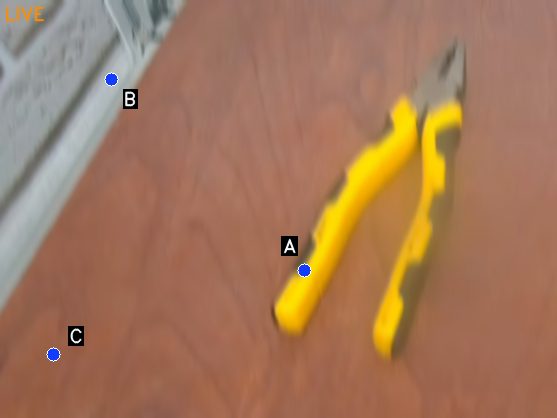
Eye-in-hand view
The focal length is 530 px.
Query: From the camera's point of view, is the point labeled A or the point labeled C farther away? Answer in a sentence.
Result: The point labeled C is the more distant one.
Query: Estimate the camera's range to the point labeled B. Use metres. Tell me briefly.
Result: Somewhere near 0.425 m.
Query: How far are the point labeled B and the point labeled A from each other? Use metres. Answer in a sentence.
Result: My estimate is 0.274 m.
